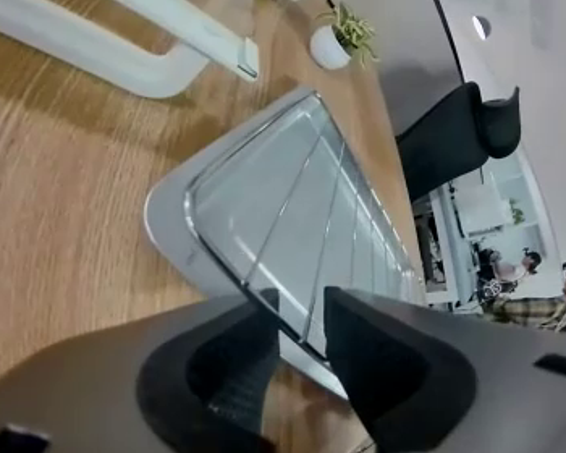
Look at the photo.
> Compute the depth of point <118, 169> in camera coordinates. Report lengths in inches. Number only.
4.0
> distance camera point <416, 42>
Report lengths in inches. Number only.
20.4
> Point <333, 67>: more than 18 inches from the lens or not? Return a boolean.
False
> Does the camera see point <248, 237> from a shorter distance than point <440, 12>? Return a boolean.
True
> What is the depth value of point <133, 97> (inches)? Number only.
4.2
> Tell me how far it is between point <248, 237> and point <333, 67>. Report lengths in inches. Number only.
10.5
> Give an estimate of the distance between point <440, 12> and point <416, 42>. Report lengths in inches. Number only.
4.6
